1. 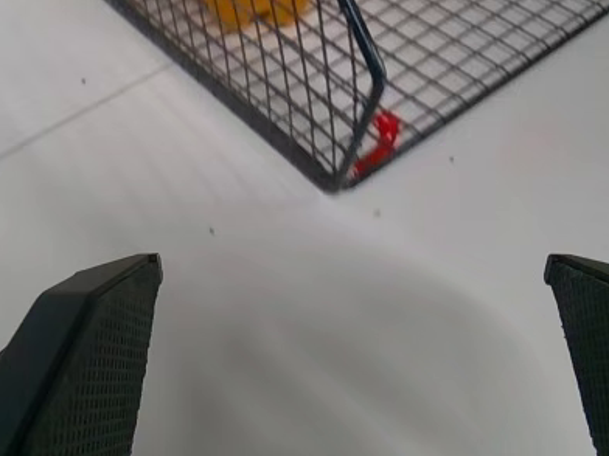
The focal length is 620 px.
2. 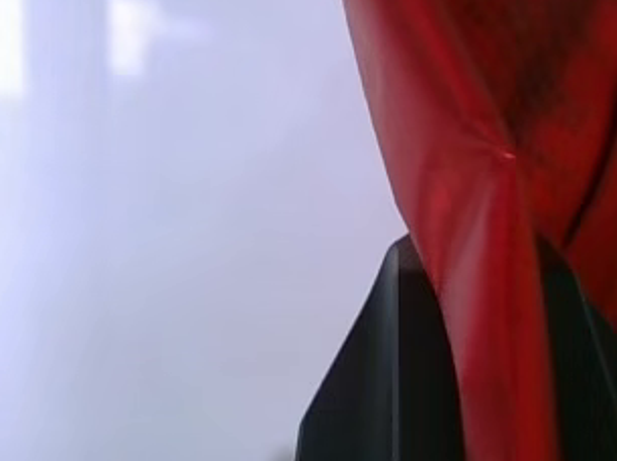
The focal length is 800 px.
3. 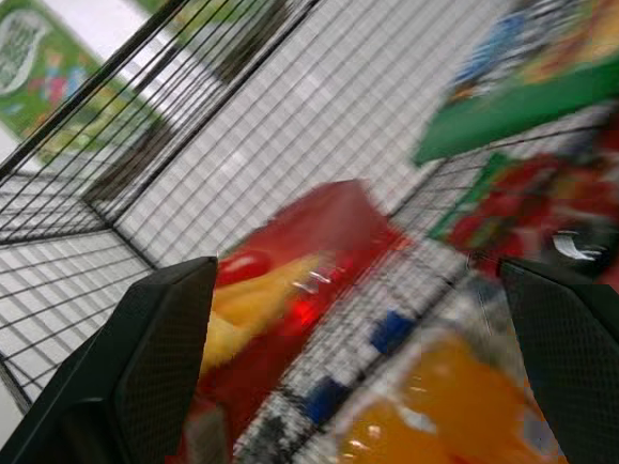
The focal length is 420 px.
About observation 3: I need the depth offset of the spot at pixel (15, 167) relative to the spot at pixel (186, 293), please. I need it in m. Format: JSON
{"estimate_m": 0.086}

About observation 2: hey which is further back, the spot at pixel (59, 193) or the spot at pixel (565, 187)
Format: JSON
{"estimate": "spot at pixel (59, 193)"}

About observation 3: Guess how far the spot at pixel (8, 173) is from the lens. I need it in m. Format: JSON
{"estimate_m": 0.170}

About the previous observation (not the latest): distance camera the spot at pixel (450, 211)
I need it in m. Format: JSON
{"estimate_m": 0.068}

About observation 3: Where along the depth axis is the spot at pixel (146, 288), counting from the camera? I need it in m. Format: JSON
{"estimate_m": 0.078}

